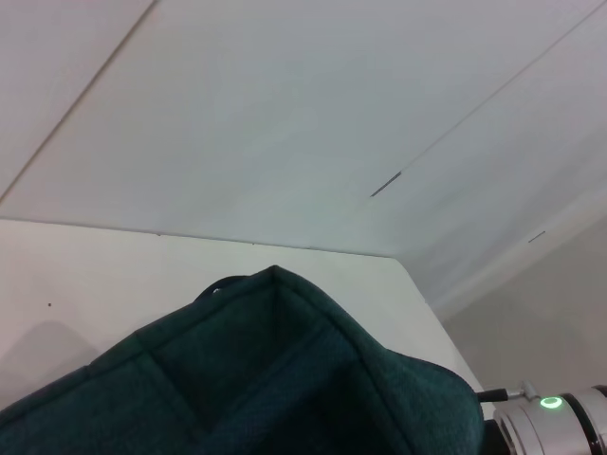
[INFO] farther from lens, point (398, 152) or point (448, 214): Point (448, 214).
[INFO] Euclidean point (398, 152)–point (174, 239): 9.4 in.
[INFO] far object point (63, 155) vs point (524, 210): Point (524, 210).
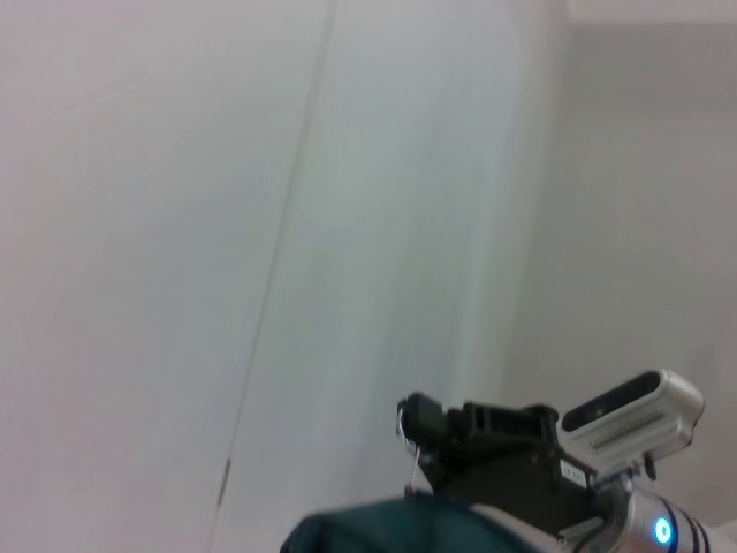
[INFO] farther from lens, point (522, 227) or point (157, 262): Point (522, 227).
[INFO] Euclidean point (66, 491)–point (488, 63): 37.9 in.
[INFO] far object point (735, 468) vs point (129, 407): Point (735, 468).
